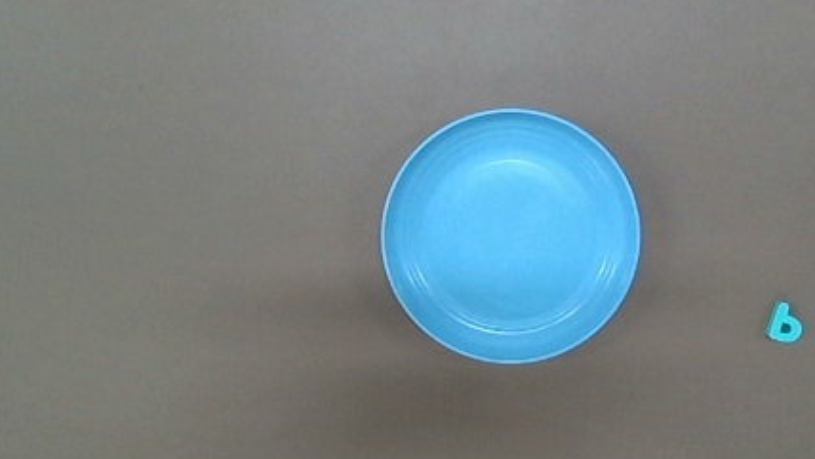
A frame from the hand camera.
- the blue plate at (511, 237) physical width: 19.9 centimeters
- lens-to-blue plate at (511, 237) distance: 58.2 centimeters
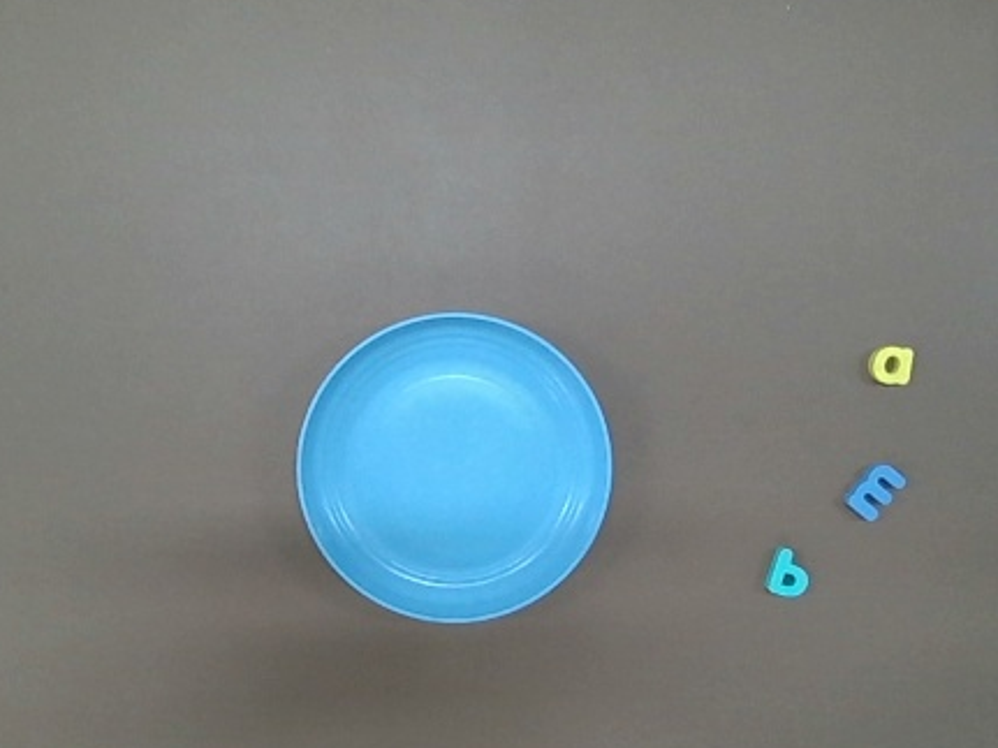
- lens-to-blue plate at (455, 466) distance: 58.2 centimeters
